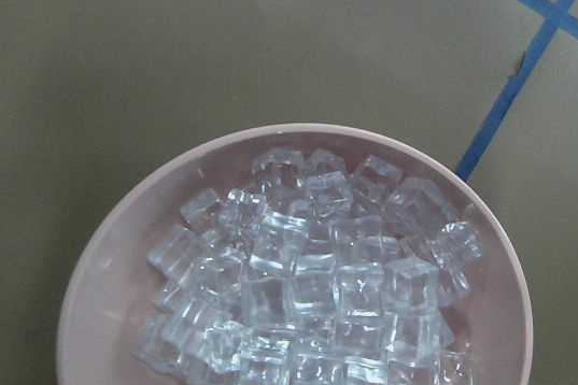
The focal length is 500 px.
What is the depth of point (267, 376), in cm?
23.6
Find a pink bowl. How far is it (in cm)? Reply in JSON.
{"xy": [113, 285], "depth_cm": 23.4}
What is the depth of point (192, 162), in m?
0.203
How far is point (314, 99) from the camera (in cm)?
29.8
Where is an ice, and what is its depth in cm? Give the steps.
Pixel: (410, 288)
Opposite edges: (410, 313), (411, 256)
Apparent size = √((411 − 410)² + (313 − 256)²) = 57 px
Real size ≈ 2.9 cm
Depth = focal length × real size ÷ apparent size = 500 × 2.9 ÷ 57 = 25.4 cm
